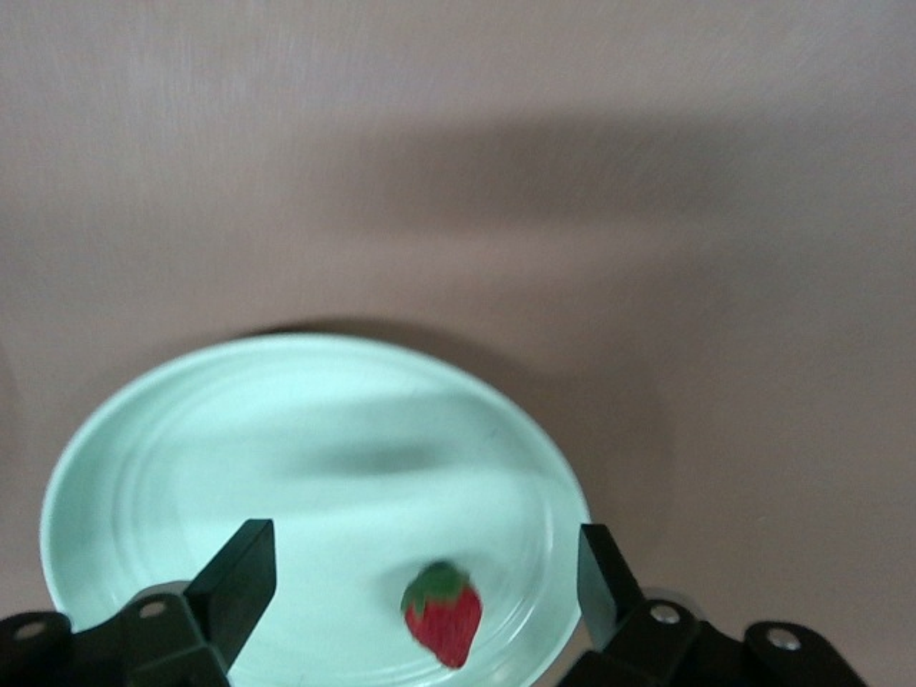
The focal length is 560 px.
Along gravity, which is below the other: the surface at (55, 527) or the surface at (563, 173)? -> The surface at (563, 173)
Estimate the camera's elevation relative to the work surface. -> Around 18.5 cm
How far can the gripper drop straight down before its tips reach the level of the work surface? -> Around 5.6 cm
